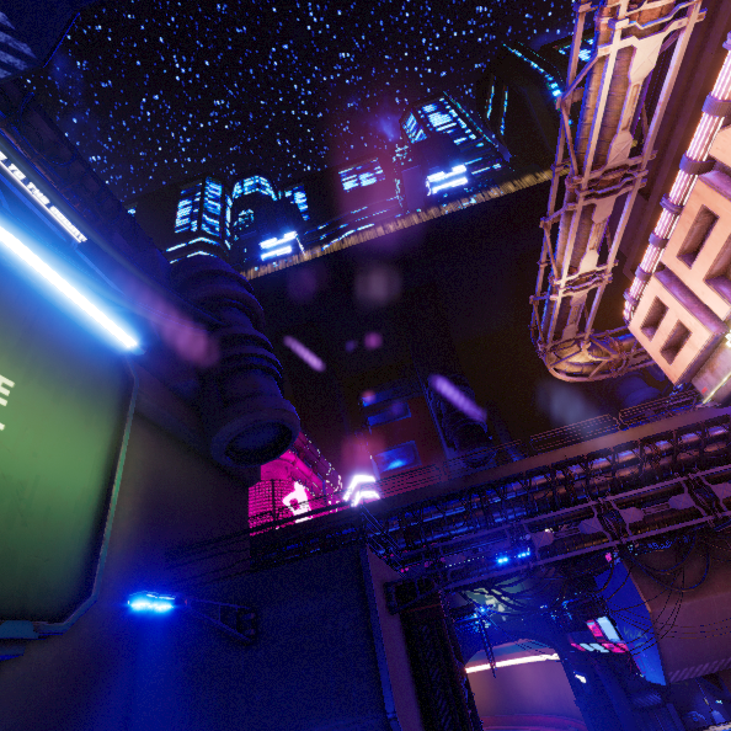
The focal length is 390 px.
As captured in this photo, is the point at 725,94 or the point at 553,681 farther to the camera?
the point at 553,681

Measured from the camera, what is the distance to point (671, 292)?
585 inches

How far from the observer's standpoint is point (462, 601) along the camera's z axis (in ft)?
167

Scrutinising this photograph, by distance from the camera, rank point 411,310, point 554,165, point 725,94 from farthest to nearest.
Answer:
point 411,310
point 554,165
point 725,94

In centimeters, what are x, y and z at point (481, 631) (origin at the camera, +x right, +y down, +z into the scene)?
(625, 1432, 2080)

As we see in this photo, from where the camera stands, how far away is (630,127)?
13.7 metres

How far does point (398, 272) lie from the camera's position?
7453 centimetres

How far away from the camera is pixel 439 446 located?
2876 inches

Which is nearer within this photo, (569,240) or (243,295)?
(243,295)

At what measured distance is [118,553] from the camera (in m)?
8.28

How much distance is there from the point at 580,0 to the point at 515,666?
8220 cm

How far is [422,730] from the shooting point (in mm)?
7889

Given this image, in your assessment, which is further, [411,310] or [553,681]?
[411,310]

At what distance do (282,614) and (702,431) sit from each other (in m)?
24.6

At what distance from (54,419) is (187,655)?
5.19 m

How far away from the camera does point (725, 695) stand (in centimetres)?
2167

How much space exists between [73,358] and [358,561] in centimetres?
700

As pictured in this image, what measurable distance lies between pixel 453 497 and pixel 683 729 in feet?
133

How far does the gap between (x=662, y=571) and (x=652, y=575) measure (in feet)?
1.67

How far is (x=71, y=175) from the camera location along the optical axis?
31703 millimetres

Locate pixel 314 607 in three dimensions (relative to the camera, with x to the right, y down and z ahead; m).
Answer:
(-0.99, 4.72, 7.60)

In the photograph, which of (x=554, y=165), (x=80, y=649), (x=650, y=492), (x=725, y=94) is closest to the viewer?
(x=80, y=649)

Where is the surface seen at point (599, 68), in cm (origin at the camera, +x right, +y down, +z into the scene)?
(711, -899, 1202)
